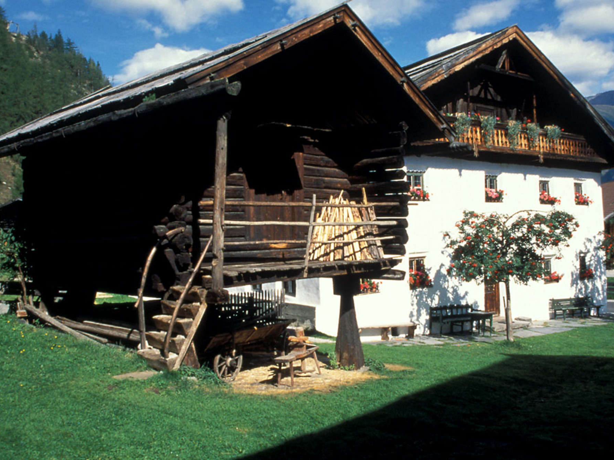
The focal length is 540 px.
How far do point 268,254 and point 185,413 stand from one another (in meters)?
3.58

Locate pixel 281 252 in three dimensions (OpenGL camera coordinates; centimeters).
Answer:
(-49, -43, -1024)

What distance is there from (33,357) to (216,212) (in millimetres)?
4420

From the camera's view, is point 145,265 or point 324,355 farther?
point 324,355

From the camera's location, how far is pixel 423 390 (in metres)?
9.60

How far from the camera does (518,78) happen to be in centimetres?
2134

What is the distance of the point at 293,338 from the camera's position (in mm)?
10872

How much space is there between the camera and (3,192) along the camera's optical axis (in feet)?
188

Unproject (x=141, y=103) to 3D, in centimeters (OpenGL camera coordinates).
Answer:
(-253, 194, -828)

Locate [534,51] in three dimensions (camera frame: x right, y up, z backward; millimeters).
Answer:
(8591, 6736, -20662)

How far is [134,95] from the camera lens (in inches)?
332

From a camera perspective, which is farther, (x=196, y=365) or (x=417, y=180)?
(x=417, y=180)

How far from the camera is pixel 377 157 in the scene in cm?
1122

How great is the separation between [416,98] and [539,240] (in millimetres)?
7806

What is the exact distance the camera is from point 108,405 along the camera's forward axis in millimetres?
7212

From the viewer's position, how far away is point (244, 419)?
721 centimetres

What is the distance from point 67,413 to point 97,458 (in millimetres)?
1505

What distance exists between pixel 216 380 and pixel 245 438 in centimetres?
244

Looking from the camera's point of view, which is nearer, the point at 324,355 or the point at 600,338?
the point at 324,355

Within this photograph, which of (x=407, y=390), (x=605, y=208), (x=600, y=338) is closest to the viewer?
(x=407, y=390)

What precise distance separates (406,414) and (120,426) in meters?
4.01

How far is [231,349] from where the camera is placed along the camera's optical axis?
988 centimetres

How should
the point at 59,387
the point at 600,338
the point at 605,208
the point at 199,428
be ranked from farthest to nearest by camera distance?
the point at 605,208
the point at 600,338
the point at 59,387
the point at 199,428
